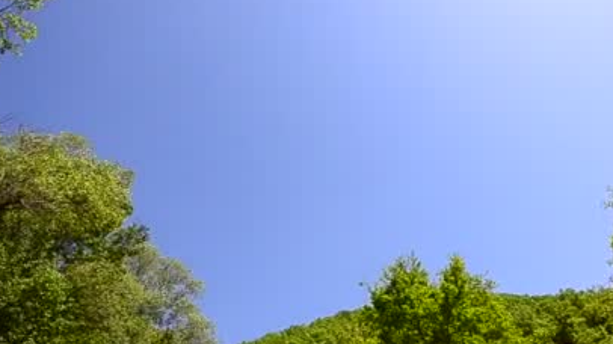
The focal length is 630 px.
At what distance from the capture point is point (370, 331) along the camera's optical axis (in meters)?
30.0

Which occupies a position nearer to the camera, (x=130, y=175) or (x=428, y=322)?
(x=428, y=322)

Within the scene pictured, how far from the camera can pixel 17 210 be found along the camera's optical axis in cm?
2534

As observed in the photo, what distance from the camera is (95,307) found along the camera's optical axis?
30.9 m

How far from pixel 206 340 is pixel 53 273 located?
80.6ft

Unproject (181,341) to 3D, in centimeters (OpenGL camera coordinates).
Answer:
(-890, -1226, -4726)

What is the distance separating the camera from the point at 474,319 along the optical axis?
80.0ft

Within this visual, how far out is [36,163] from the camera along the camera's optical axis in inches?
1116

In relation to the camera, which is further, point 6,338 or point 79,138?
point 79,138

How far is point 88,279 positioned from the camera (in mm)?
30623

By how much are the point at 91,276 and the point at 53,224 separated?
469 centimetres

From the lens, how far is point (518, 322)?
49558 millimetres

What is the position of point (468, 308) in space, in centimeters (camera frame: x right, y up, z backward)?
(638, -536, -2460)

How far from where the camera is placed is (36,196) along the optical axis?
25.3 m

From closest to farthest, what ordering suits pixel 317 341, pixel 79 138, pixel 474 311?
1. pixel 474 311
2. pixel 79 138
3. pixel 317 341

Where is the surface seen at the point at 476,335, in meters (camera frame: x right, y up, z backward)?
(6.54, -6.29, -24.08)

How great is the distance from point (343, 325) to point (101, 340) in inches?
936

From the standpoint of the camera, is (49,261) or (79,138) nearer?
(49,261)

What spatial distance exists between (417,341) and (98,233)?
17616mm

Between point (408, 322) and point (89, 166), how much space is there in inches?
665

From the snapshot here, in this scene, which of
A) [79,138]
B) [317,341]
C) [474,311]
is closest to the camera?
[474,311]

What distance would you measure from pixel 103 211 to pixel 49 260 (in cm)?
356

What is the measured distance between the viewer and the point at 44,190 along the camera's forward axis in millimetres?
25448
